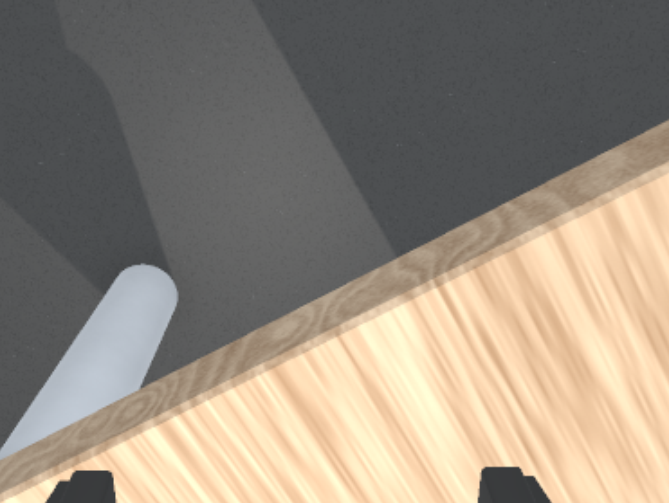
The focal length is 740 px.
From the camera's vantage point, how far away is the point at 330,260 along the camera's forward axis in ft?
3.255

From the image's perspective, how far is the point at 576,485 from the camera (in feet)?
0.745

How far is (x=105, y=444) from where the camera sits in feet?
0.728

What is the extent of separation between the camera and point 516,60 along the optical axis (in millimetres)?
903

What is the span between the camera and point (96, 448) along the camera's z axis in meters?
0.223

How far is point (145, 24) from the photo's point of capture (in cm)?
88.0

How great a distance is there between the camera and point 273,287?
39.57 inches
